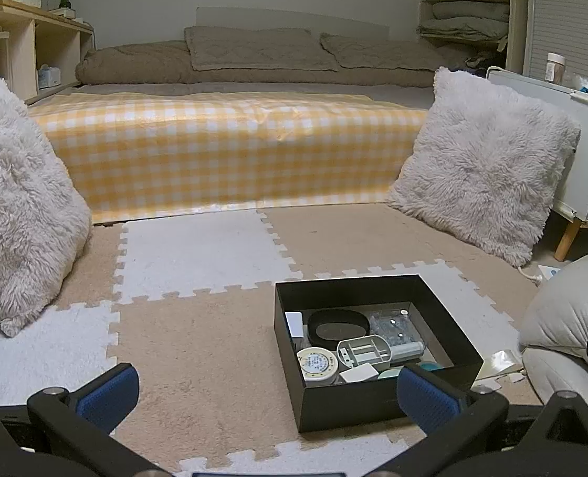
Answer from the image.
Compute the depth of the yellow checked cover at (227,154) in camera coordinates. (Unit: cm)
76.3
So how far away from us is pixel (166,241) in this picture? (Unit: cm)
70.7
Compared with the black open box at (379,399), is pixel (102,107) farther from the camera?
Yes.
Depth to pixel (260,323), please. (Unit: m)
0.512
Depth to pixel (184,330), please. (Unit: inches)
19.1
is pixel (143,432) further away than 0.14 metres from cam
Yes.
